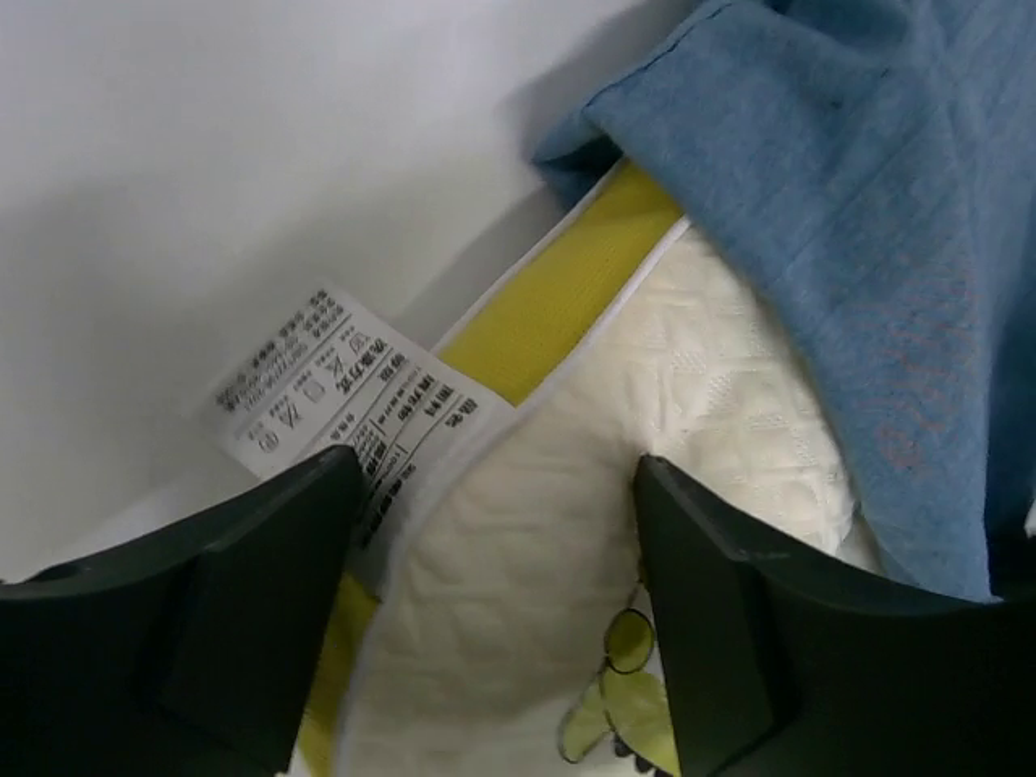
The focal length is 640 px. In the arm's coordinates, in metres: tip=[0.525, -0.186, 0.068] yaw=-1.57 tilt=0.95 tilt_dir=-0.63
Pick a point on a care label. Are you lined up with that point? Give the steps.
Care label: pixel (332, 395)
Spot straight below the gripper: (492, 465)
Error right in the picture ≈ -0.029 m
Error up in the picture ≈ 0.016 m
Picture right, in the arm's axes = (cos(yaw), sin(yaw)) = (cos(-1.57), sin(-1.57)) = (0.001, -1.000)
Picture up, in the arm's axes = (-sin(yaw), cos(yaw)) = (1.000, 0.001)
Move = error right * picture right + error up * picture up = -0.029 * (0.001, -1.000) + 0.016 * (1.000, 0.001) = (0.016, 0.029) m
New position = tip + move = (0.525, -0.186) + (0.016, 0.029) = (0.541, -0.157) m
Length of the move = sqrt(0.016^2 + 0.029^2) = 0.033 m
Lined up (within 0.02 m)? 0.033 >= 0.02, so no
